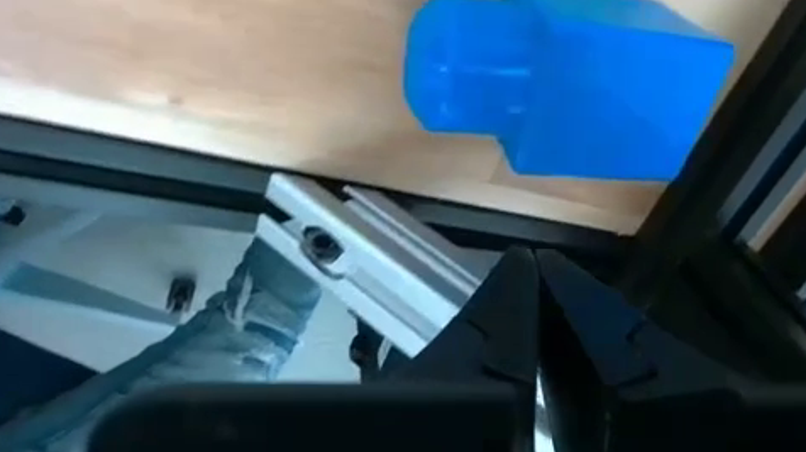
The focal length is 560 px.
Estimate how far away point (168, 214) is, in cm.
12.8
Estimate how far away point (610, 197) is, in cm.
16.3
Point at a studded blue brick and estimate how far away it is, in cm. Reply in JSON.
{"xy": [566, 80], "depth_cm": 10.6}
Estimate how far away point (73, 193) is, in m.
0.12
